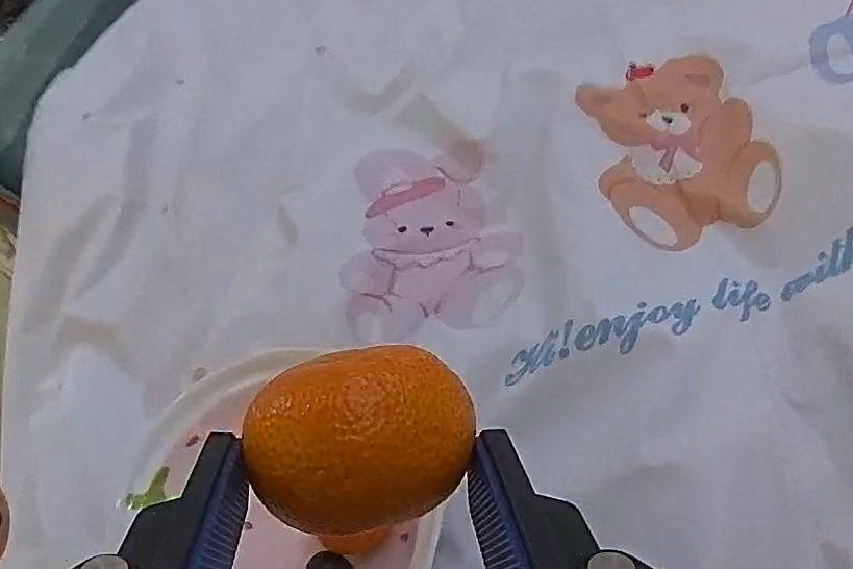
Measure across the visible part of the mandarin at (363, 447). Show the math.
Physical size ~ 3.3 cm
Edges: (335, 352), (386, 524)
Size in pixels = sqrt((386 - 335)**2 + (524 - 352)**2) = 179 px
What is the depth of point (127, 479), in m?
0.351
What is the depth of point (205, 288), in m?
0.444
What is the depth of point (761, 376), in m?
0.228
